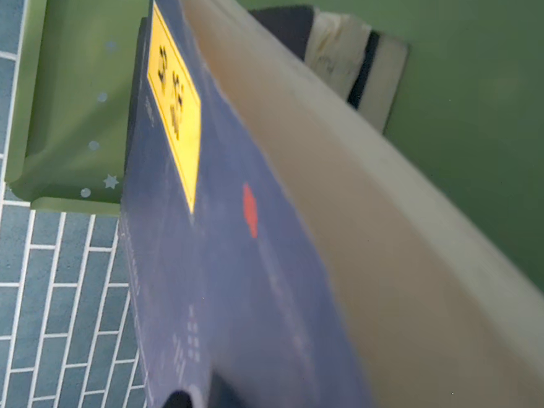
* **camera-to-point at x=510, y=41 distance:** 3.2 inches
* **the point at x=107, y=110 distance from lens:** 10.4 inches
* **far object the point at x=34, y=80 vs the point at x=481, y=149:** The point at x=34, y=80
